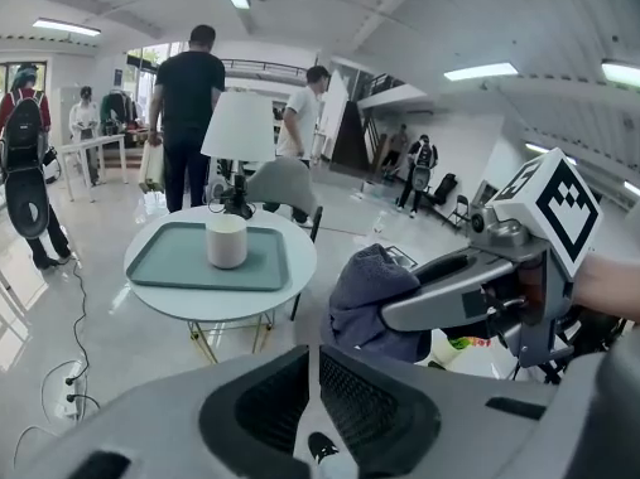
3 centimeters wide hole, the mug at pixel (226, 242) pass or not No
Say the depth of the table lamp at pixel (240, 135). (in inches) 15.9 inches
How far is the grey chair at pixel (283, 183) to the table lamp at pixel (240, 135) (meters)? 0.627 meters
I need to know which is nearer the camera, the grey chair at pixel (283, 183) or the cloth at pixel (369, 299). The cloth
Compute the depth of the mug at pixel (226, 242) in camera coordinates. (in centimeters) 34.5 centimeters
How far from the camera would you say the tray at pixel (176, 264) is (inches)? 14.1 inches
